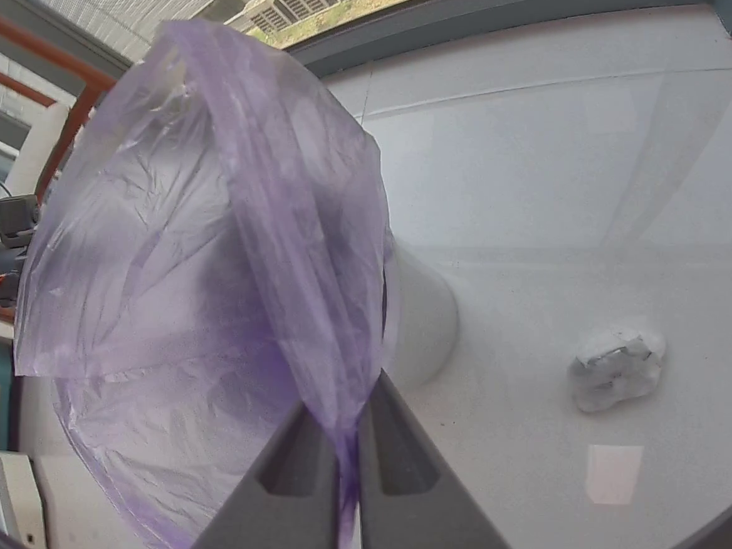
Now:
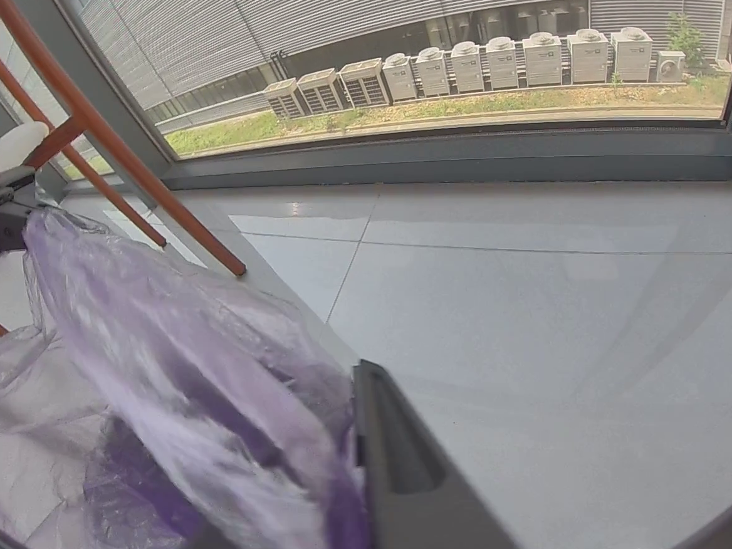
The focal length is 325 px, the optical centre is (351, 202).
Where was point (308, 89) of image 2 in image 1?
out of view
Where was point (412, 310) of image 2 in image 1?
[417, 160]
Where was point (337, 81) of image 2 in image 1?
out of view
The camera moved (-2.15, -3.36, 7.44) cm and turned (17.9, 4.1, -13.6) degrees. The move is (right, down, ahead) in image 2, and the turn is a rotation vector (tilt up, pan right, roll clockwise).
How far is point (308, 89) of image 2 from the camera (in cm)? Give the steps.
Same point in image 1: out of view, so can't triangulate
Estimated depth ≈ 65.2 cm
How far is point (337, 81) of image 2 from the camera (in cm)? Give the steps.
Same point in image 1: out of view, so can't triangulate
Estimated depth ≈ 61.7 cm
